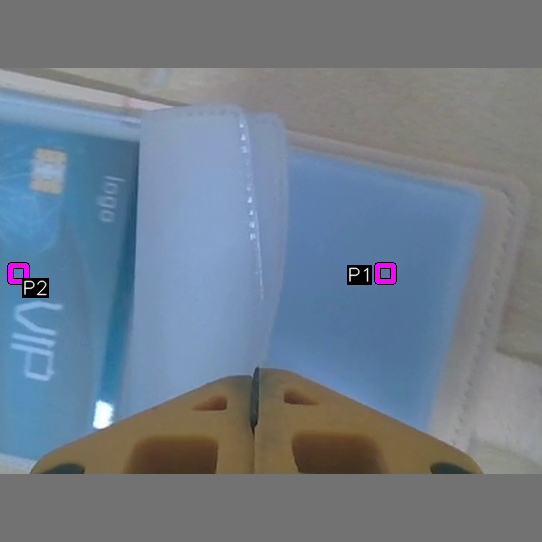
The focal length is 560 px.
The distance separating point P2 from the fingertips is 8.6 centimeters.
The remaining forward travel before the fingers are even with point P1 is 4.3 centimeters.
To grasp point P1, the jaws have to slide right.
